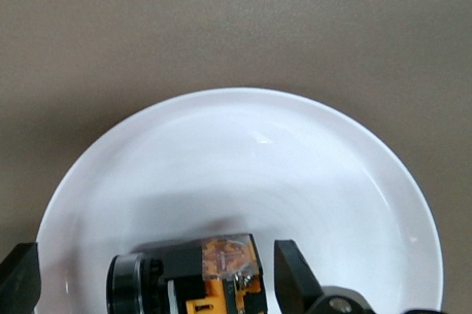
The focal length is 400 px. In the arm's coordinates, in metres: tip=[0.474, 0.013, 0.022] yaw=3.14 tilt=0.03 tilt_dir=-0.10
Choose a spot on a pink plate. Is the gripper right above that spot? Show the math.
Pink plate: pixel (334, 163)
Where the gripper would land: (161, 220)
Offset right in the image ≈ 0.081 m
Offset up in the image ≈ 0.029 m
Image right, in the arm's axes = (cos(yaw), sin(yaw)) = (cos(3.14), sin(3.14)) = (-1.000, 0.002)
Image up, in the arm's axes = (-sin(yaw), cos(yaw)) = (-0.002, -1.000)
Move = offset right × image right + offset up × image up = 0.081 × (-1.000, 0.002) + 0.029 × (-0.002, -1.000) = (-0.081, -0.029) m
Goal = tip + move = (0.474, 0.013) + (-0.081, -0.029) = (0.393, -0.016) m
Length of the move = √((-0.081)² + (-0.029)²) = 0.086 m
Lined up (within 0.02 m)? 0.086 ≥ 0.02, so no
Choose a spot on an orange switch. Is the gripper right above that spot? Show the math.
Orange switch: pixel (195, 288)
Where the gripper would land: (161, 220)
Offset right in the image ≈ 0.016 m
Offset up in the image ≈ -0.019 m
Image right, in the arm's axes = (cos(yaw), sin(yaw)) = (cos(3.14), sin(3.14)) = (-1.000, 0.002)
Image up, in the arm's axes = (-sin(yaw), cos(yaw)) = (-0.002, -1.000)
Move = offset right × image right + offset up × image up = 0.016 × (-1.000, 0.002) + (-0.019) × (-0.002, -1.000) = (-0.016, 0.019) m
Goal = tip + move = (0.474, 0.013) + (-0.016, 0.019) = (0.458, 0.032) m
Length of the move = √((-0.016)² + 0.019²) = 0.025 m
Lined up (within 0.02 m)? 0.025 ≥ 0.02, so no
